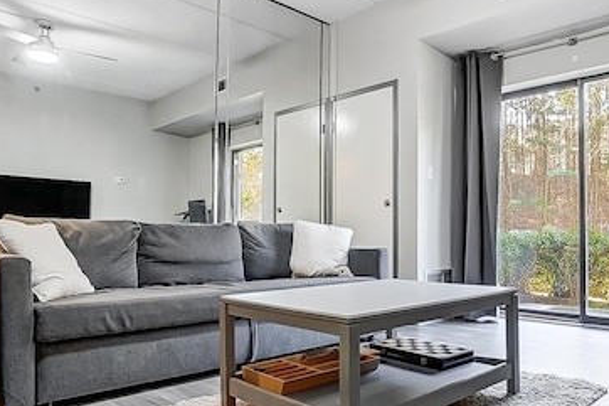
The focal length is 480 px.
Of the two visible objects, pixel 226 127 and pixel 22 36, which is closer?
pixel 22 36

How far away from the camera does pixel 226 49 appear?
467 cm

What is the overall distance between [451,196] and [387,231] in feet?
2.32

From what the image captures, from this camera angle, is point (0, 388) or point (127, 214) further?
point (127, 214)

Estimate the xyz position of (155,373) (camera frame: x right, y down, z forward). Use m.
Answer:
(-0.68, 0.81, 2.38)

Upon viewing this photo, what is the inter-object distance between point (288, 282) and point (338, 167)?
6.24 feet

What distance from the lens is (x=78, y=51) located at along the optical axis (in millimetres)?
4298

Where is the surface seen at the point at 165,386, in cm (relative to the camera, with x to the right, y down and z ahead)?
(-66, 90, 244)

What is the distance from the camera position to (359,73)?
4785 millimetres

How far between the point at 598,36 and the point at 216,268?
3.46 m

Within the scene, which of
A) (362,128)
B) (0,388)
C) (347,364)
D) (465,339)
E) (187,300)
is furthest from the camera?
(362,128)

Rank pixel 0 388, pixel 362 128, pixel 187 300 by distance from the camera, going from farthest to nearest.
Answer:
1. pixel 362 128
2. pixel 187 300
3. pixel 0 388

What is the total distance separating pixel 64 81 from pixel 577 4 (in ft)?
12.6

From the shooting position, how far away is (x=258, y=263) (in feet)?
12.1

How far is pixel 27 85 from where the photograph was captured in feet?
12.5

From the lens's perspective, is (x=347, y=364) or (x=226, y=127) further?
(x=226, y=127)

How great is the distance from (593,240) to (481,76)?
1756mm

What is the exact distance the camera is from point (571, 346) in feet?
9.56

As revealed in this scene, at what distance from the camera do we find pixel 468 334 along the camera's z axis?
3.45m

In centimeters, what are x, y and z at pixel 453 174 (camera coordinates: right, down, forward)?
(142, -27, 444)

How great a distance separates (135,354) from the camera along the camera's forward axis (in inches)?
92.2

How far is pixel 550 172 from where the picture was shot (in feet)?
13.2

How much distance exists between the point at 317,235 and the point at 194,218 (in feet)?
4.11
